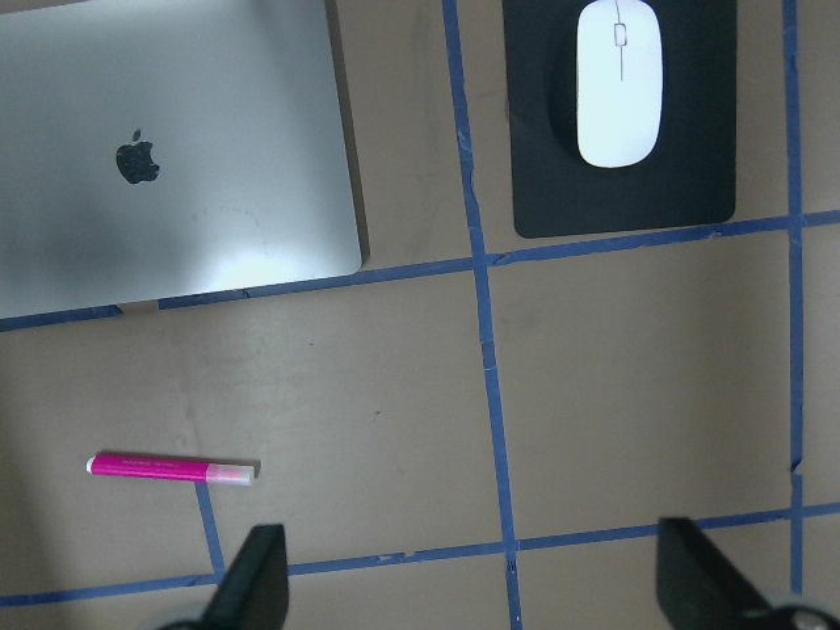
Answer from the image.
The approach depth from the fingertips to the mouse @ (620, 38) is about 0.275 meters.
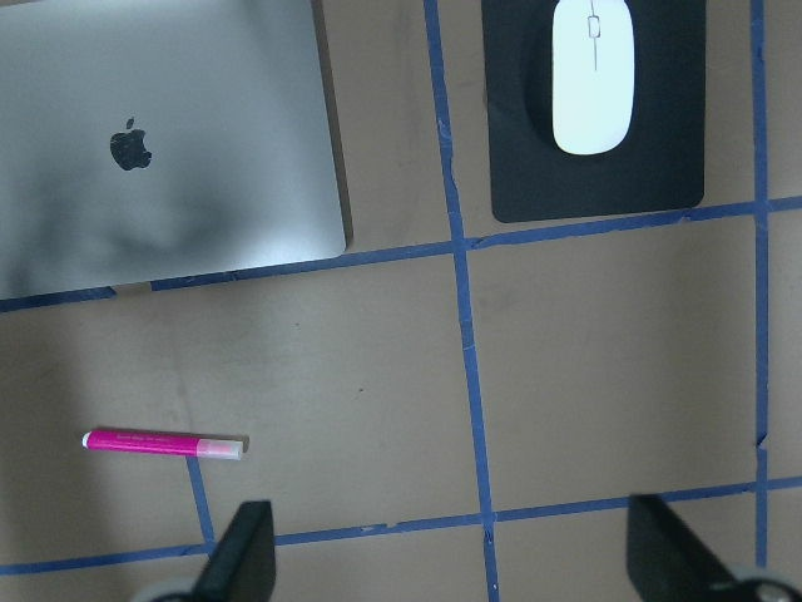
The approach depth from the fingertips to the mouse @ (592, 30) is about 0.273 meters.
